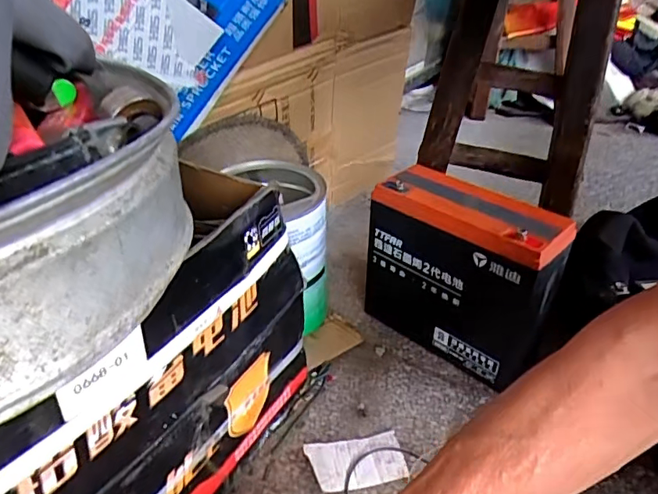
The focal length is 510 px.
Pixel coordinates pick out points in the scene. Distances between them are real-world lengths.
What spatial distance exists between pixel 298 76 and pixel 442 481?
1.358 ft

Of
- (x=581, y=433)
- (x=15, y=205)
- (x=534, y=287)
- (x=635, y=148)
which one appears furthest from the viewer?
(x=635, y=148)

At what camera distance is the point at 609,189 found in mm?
906

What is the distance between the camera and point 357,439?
464mm

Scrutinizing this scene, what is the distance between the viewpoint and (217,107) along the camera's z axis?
0.50m

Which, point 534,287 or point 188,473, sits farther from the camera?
point 534,287

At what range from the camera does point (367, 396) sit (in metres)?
0.51

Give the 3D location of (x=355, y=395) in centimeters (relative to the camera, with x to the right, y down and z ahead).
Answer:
(2.6, 14.7, 50.8)

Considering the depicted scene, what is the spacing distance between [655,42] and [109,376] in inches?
58.81

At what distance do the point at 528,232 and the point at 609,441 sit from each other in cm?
20.8

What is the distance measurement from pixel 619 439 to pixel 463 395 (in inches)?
9.85

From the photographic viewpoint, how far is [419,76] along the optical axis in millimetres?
1120

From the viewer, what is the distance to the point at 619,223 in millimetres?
663

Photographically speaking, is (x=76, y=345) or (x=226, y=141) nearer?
(x=76, y=345)

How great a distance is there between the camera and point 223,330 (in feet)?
1.15

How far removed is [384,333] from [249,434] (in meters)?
0.21

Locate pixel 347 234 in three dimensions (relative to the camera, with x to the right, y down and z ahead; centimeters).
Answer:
(2.7, -1.8, 76.3)

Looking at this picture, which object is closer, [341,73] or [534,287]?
[534,287]

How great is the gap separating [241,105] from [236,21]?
94mm

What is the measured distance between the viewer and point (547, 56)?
1154 mm

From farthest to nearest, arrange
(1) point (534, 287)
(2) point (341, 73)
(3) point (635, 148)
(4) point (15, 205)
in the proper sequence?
(3) point (635, 148), (2) point (341, 73), (1) point (534, 287), (4) point (15, 205)

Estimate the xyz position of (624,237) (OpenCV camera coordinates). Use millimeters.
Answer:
(376, -12, 655)

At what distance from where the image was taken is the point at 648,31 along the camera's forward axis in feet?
4.25
